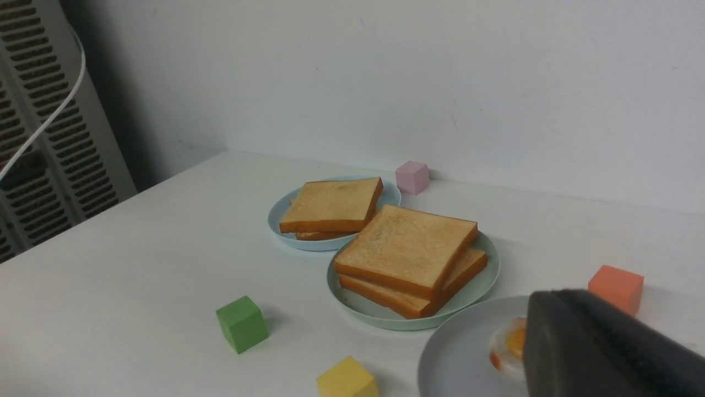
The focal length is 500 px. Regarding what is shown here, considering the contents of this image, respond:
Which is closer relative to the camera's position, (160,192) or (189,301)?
(189,301)

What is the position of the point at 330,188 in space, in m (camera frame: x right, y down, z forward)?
(-0.046, -0.026, 0.690)

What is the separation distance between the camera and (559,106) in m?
0.59

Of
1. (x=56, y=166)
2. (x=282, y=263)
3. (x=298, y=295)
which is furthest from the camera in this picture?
(x=56, y=166)

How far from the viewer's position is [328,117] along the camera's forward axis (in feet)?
2.68

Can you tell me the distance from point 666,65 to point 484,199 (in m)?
0.26

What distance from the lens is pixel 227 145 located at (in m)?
1.02

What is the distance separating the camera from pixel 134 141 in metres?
1.25

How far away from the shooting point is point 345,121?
2.623 ft

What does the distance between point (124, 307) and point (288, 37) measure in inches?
17.92

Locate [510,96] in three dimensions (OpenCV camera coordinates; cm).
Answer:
(18.2, -13.8, 62.1)

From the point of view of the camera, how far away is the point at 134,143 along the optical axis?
4.114 ft

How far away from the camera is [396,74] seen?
699 mm

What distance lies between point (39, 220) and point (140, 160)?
31.4cm

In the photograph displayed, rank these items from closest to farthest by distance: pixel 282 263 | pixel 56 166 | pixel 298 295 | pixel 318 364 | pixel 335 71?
pixel 318 364 < pixel 298 295 < pixel 282 263 < pixel 335 71 < pixel 56 166

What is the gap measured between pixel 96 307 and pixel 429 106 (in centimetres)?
49.8

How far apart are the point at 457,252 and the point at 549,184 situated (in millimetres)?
224

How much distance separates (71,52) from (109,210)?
0.40 m

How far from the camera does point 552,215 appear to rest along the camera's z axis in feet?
2.00

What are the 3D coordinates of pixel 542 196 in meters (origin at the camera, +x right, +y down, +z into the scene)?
(0.234, -0.015, 0.653)

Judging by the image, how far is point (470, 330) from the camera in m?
0.45

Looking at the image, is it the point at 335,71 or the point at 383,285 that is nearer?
the point at 383,285

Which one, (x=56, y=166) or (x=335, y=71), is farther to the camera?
(x=56, y=166)
